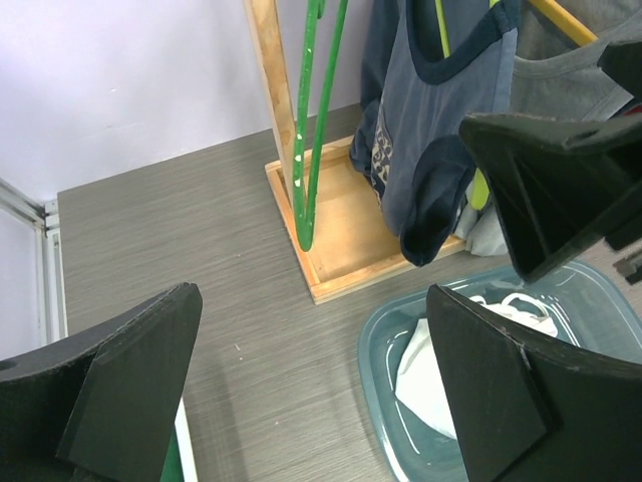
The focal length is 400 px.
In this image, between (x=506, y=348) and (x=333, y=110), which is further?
(x=333, y=110)

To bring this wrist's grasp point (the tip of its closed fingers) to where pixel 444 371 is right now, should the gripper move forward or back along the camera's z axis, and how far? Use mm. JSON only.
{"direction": "back", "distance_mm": 20}

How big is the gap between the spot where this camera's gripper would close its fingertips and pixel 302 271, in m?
0.472

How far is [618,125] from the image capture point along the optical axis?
0.353 ft

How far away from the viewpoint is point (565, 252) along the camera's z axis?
139mm

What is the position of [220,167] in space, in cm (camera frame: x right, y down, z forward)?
(-18.2, -13.6, 70.4)

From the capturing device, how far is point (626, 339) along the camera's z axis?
50.0 centimetres

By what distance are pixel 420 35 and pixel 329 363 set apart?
1.389 ft

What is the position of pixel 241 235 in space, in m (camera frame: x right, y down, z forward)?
(-0.133, -0.013, 0.649)

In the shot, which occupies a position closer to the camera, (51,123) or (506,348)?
(506,348)

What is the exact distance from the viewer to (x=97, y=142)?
24.87 inches

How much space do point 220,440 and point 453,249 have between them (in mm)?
429

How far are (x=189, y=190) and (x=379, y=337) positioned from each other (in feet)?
1.346

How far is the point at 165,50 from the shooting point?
1.755 ft

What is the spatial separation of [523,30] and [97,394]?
1.430 feet

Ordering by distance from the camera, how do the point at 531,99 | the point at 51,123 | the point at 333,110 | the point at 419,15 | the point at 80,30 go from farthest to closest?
the point at 333,110 → the point at 51,123 → the point at 80,30 → the point at 531,99 → the point at 419,15

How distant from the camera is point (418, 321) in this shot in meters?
0.564

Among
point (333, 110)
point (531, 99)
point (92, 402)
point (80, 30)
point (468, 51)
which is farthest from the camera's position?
point (333, 110)

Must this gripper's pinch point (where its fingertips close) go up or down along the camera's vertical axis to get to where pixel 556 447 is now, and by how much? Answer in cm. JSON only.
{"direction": "down", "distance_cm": 1.9}

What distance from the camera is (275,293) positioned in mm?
608

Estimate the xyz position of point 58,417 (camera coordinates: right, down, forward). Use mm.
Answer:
(-46, 30, 68)

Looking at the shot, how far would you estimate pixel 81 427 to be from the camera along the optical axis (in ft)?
0.243

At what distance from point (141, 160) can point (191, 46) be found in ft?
0.798

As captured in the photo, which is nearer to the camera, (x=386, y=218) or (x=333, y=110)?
(x=386, y=218)

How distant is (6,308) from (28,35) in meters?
0.390

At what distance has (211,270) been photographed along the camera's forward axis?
2.056 feet

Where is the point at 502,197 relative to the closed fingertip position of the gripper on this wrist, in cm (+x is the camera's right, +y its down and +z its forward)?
(8.3, -3.8, 2.3)
